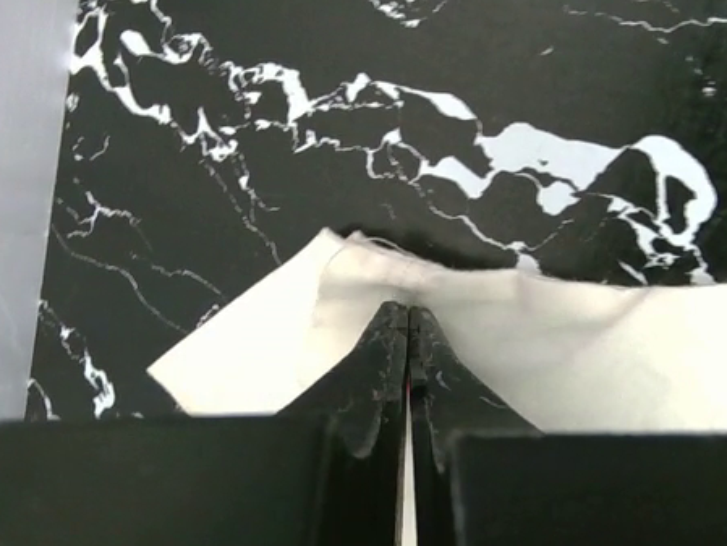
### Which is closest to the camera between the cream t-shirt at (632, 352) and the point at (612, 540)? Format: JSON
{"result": "point at (612, 540)"}

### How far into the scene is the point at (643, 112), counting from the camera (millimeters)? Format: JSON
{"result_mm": 119}

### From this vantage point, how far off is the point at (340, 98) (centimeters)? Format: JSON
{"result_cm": 16.3}

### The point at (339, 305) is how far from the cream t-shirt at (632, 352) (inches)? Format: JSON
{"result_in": 2.9}

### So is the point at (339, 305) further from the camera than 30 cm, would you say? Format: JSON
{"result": false}

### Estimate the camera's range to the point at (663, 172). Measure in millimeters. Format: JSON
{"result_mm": 118}

